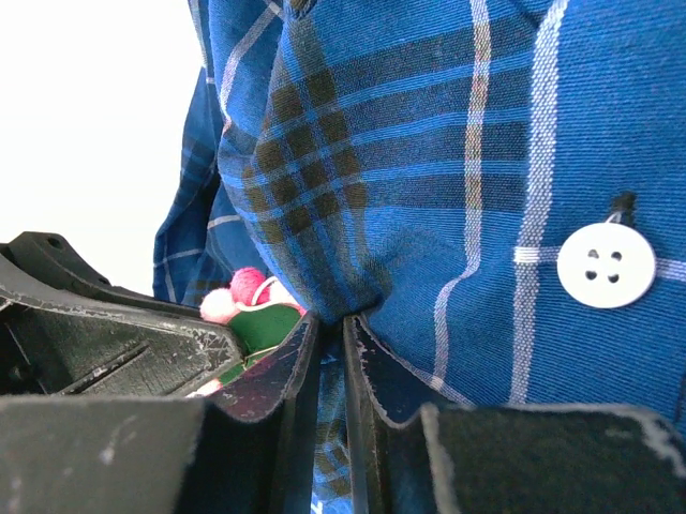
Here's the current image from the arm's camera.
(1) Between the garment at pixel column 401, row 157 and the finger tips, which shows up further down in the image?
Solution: The finger tips.
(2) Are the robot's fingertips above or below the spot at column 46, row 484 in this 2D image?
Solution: Above.
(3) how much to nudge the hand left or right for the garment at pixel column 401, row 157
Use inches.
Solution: Right by 0.7 inches.
